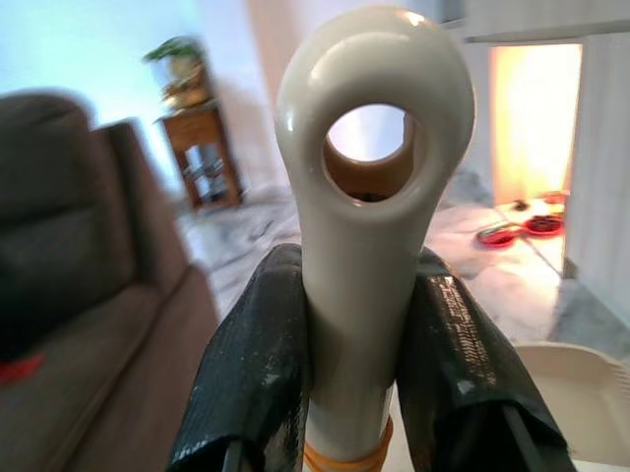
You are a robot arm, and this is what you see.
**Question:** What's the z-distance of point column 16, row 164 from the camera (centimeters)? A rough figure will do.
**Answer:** Looks like 73 centimeters.

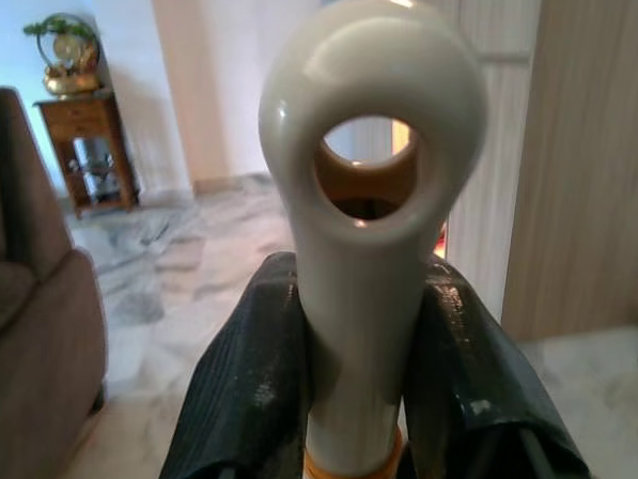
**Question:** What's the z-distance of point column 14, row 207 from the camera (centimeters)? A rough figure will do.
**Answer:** Looks like 86 centimeters.

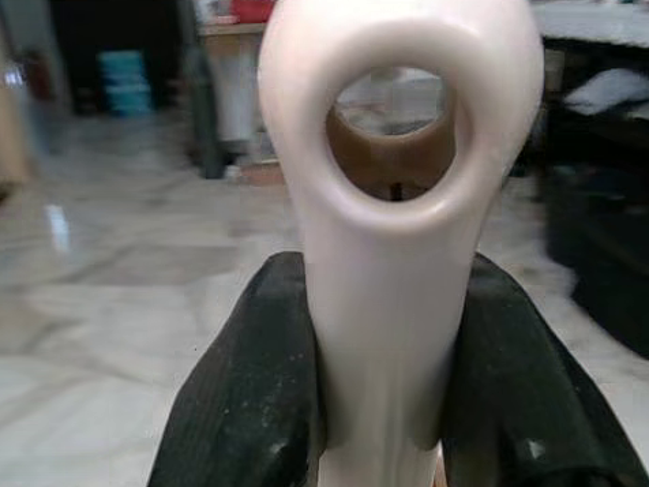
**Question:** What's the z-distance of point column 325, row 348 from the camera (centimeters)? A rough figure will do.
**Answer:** Looks like 7 centimeters.

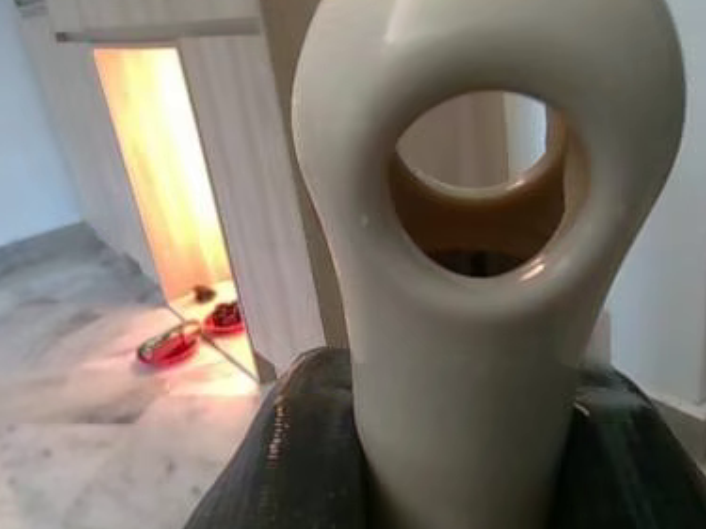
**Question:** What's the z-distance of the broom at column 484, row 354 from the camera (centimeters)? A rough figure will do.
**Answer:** Looks like 6 centimeters.

